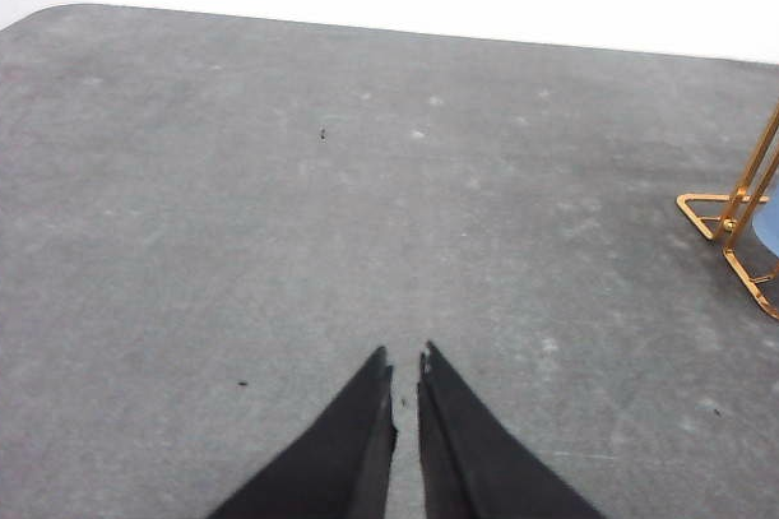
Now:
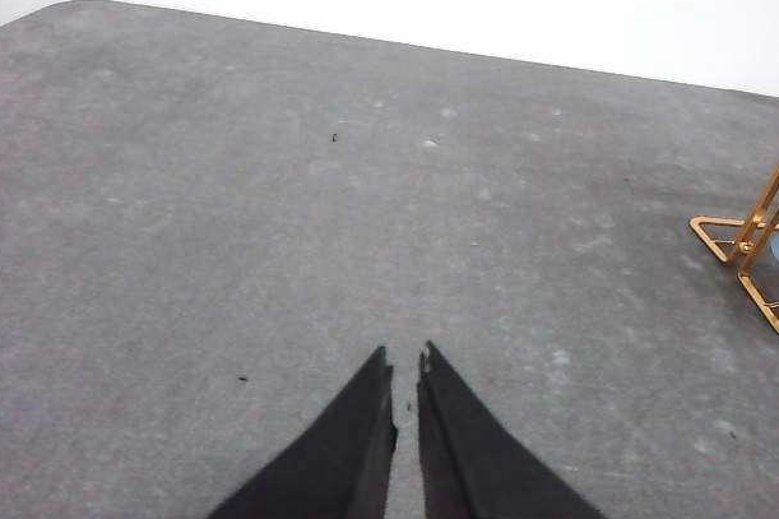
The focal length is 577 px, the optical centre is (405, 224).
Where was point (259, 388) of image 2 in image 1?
[259, 392]
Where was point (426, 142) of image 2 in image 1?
[414, 133]
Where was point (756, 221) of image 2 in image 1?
[741, 195]
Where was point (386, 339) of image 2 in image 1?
[380, 337]
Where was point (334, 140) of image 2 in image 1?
[323, 137]
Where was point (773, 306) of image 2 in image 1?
[757, 282]
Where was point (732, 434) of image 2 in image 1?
[716, 411]
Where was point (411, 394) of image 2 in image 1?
[407, 391]
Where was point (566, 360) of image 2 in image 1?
[555, 347]
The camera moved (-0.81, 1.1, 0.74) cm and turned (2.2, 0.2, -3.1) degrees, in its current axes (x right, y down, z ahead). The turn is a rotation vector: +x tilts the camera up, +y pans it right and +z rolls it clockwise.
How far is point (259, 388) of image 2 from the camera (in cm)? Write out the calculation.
Match in image 1: (259, 392)
Lens distortion: small
Without the rotation = (259, 392) rotated by (-2.2, -0.2, 3.1) degrees = (246, 408)
Disparity in y = 408 - 388 = 20 px
Pixels from centre = 408 - 224 = 184 px
Depth = (focal length × move down - pixels from centre × move ahead) / disparity = (577 × 1.1 - 184 × 0.74) / 20 = (634.7 - 136.16) / 20 = 498.54 / 20 = 24.9 cm
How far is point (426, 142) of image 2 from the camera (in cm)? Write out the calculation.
Match in image 1: (414, 133)
Lens distortion: small
Without the rotation = (414, 133) rotated by (-2.2, -0.2, 3.1) degrees = (416, 156)
Disparity in y = 156 - 142 = 14 px
Pixels from centre = 156 - 224 = -68 px
Depth = (focal length × move down - pixels from centre × move ahead) / disparity = (577 × 1.1 - (-68) × 0.74) / 14 = (634.7 - (-50.32)) / 14 = 685.02 / 14 = 48.9 cm
